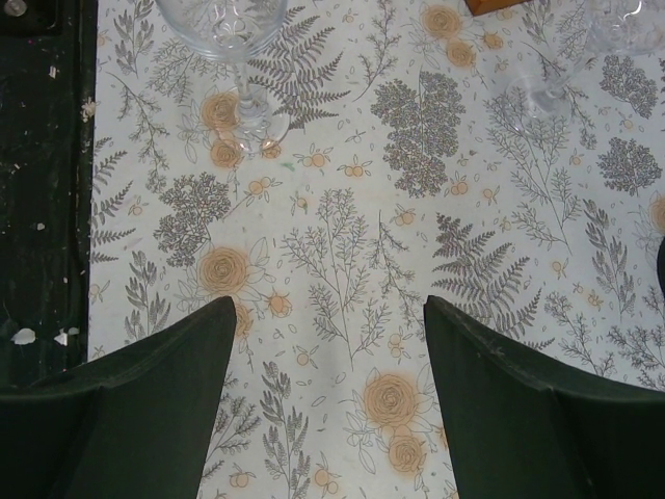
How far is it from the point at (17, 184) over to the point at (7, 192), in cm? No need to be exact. 1
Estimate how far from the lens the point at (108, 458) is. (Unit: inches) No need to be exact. 3
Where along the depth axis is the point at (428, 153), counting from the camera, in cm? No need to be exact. 38
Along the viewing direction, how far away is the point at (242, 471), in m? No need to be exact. 0.31
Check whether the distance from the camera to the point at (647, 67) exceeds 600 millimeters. No
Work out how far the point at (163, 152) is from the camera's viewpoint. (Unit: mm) 360
